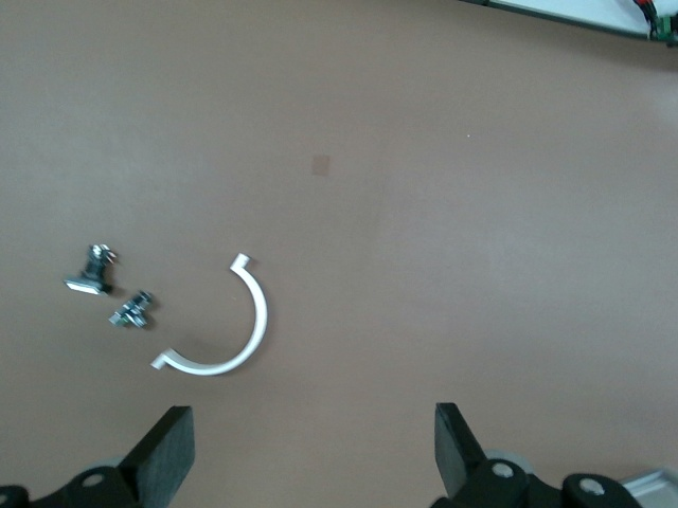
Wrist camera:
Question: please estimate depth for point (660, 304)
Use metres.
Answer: 0.584 metres.

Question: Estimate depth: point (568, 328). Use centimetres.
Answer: 58.2 centimetres.

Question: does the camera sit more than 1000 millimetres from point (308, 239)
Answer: No.

